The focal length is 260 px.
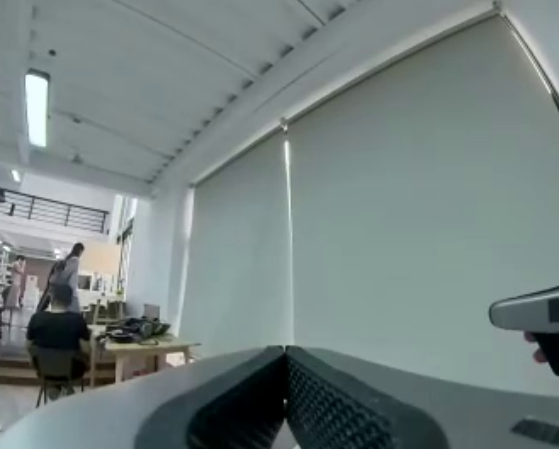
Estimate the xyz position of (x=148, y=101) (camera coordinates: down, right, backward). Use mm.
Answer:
(-1147, -1224, -2108)

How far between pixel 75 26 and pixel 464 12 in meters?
2.51

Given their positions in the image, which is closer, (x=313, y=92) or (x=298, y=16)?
(x=298, y=16)

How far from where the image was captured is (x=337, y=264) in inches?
60.68

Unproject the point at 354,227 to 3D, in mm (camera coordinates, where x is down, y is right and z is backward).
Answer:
(17, 445, -1498)

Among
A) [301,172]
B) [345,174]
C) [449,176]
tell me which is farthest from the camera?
[301,172]

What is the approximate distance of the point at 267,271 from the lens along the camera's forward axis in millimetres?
1965

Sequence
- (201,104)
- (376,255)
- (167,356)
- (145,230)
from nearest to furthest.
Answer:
1. (376,255)
2. (201,104)
3. (167,356)
4. (145,230)

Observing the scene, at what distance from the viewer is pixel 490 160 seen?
995 millimetres

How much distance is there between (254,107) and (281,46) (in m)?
0.57

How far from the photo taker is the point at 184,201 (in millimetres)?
3112

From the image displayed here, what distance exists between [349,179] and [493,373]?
1.29 meters

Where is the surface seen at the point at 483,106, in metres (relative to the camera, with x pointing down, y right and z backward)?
(-0.593, 1.033, -1.027)

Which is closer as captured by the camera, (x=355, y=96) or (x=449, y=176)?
(x=449, y=176)

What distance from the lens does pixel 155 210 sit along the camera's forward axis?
3.64 meters

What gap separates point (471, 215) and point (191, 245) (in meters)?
2.74

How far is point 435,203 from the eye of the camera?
1.17 meters

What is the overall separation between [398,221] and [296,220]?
0.74 metres

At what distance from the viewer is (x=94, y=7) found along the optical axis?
1.15 m

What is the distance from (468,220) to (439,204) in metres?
0.16

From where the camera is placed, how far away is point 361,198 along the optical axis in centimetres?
149.1

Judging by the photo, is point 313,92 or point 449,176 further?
point 313,92

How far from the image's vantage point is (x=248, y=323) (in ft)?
6.64
